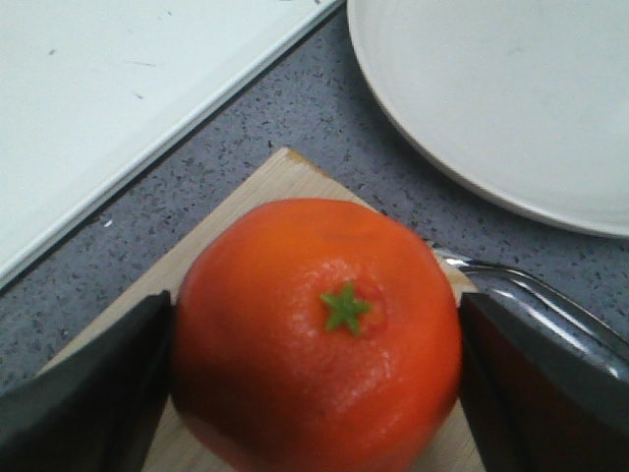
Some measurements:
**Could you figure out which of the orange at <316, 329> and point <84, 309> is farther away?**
Point <84, 309>

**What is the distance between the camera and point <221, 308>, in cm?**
Roughly 9.4 cm

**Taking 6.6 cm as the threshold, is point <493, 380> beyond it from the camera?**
Yes

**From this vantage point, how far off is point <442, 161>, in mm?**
Roughly 163 mm

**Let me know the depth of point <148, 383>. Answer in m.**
Roughly 0.094 m

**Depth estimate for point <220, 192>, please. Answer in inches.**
Roughly 7.4 in

